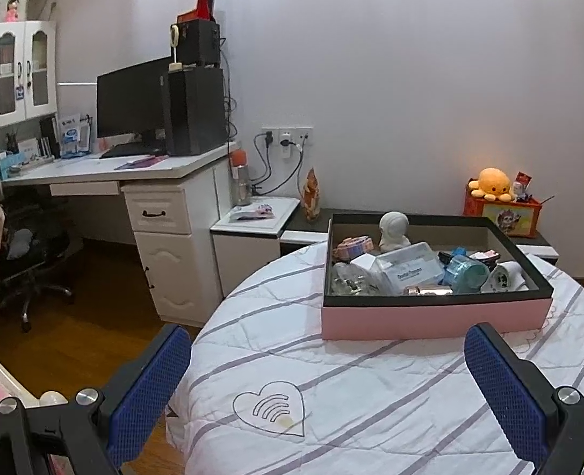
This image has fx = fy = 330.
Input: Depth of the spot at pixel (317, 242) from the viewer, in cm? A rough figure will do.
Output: 128
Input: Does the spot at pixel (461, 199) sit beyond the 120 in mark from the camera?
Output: no
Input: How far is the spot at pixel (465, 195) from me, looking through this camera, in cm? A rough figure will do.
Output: 141
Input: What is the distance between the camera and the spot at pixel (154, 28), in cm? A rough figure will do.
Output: 143
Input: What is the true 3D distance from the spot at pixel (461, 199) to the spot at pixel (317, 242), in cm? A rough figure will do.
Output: 74
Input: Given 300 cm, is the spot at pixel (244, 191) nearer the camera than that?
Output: yes
